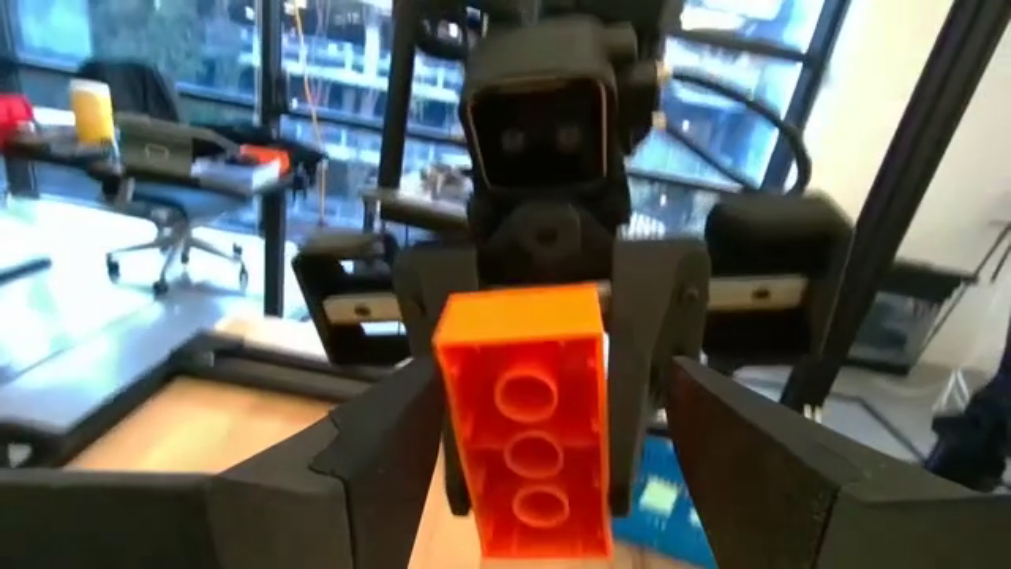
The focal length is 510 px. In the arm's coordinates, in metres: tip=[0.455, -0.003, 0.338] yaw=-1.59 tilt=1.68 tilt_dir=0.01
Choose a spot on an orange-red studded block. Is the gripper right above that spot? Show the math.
Orange-red studded block: pixel (517, 337)
Where the gripper would land: (540, 455)
Error right in the image ≈ -0.010 m
Error up in the image ≈ -0.004 m
Image right, in the arm's axes = (cos(yaw), sin(yaw)) = (cos(-1.59), sin(-1.59)) = (-0.019, -1.000)
Image up, in the arm's axes = (-sin(yaw), cos(yaw)) = (1.000, -0.019)
Move = error right × image right + error up × image up = -0.010 × (-0.019, -1.000) + (-0.004) × (1.000, -0.019) = (-0.004, 0.010) m
Target = tip + move = (0.455, -0.003) + (-0.004, 0.010) = (0.451, 0.007) m
Length of the move = √((-0.004)² + 0.010²) = 0.011 m
Lined up (within 0.02 m)? 0.011 < 0.02, so yes
